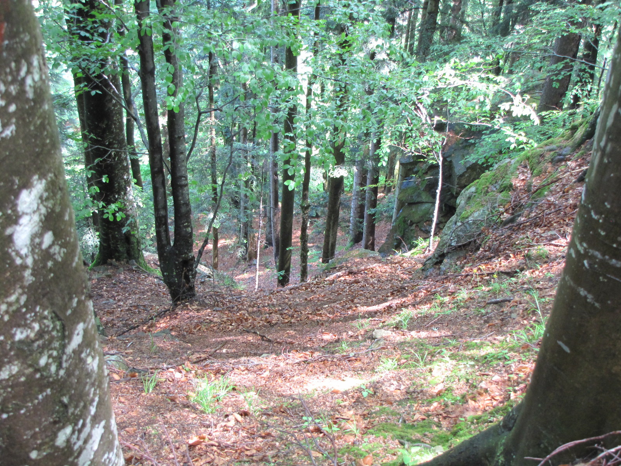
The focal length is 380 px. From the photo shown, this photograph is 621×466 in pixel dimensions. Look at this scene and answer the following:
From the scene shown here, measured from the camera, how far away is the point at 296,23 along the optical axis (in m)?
4.67

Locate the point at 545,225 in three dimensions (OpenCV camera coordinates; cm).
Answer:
(345, -12, 550)

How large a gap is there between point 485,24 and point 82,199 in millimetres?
25325

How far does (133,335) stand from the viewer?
514cm

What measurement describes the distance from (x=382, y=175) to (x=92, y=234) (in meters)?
22.2

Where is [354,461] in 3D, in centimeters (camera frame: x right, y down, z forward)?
(25, 126, 207)

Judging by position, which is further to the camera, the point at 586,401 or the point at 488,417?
the point at 488,417

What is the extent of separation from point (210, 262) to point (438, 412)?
69.5 feet

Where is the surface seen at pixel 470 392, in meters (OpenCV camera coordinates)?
(1.10, 1.09, 2.58)

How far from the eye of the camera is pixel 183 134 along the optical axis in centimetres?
569

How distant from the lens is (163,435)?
2367 millimetres

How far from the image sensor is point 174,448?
222 centimetres

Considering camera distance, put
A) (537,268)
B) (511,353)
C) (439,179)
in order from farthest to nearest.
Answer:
1. (439,179)
2. (537,268)
3. (511,353)

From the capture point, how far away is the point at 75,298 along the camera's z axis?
3.60 feet

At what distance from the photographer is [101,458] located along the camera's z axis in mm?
1205

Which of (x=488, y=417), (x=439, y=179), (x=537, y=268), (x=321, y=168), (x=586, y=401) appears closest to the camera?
(x=586, y=401)

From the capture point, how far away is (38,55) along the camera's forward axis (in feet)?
3.29

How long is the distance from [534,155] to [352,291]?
14.3 feet

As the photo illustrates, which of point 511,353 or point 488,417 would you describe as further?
point 511,353

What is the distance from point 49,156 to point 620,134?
1.60 m

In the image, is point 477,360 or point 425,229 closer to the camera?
point 477,360

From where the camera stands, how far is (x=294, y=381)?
10.9ft

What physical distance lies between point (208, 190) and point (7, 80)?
51.8 ft
